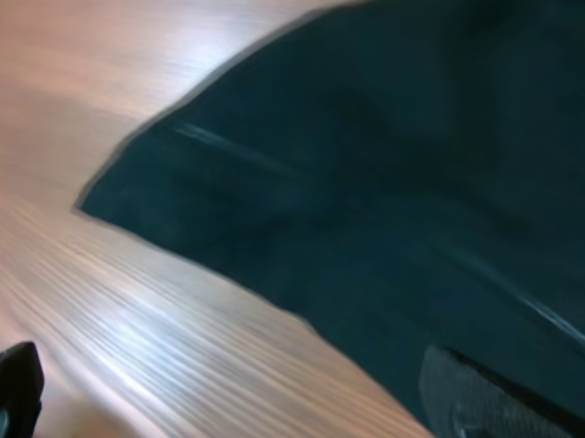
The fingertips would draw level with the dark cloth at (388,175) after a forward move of 0.178 m.
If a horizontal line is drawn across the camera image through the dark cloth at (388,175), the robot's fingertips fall below it.
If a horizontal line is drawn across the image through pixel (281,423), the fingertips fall above it.
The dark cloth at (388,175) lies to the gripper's right.
